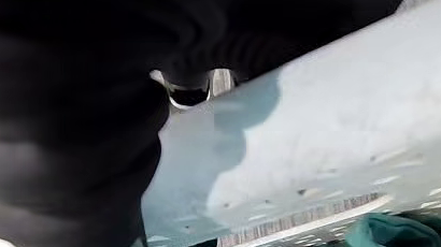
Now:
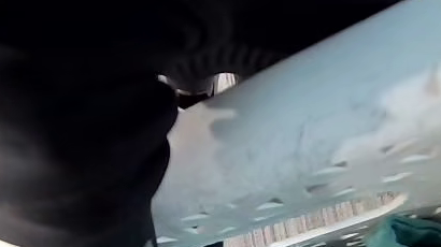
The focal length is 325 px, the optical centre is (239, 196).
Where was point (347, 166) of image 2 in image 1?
moved
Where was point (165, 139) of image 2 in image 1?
on the gripper
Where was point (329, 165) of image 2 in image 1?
moved
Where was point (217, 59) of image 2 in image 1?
on the gripper
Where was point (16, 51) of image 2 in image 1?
on the gripper
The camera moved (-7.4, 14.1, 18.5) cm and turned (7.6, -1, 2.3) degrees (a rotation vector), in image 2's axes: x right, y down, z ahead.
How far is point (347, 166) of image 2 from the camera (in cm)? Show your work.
In image 1: it moved, so can't triangulate
Depth by eye ≈ 7.5 cm
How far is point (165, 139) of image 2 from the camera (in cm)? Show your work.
In image 1: it moves with the camera, so can't triangulate
Depth by eye ≈ 6.3 cm
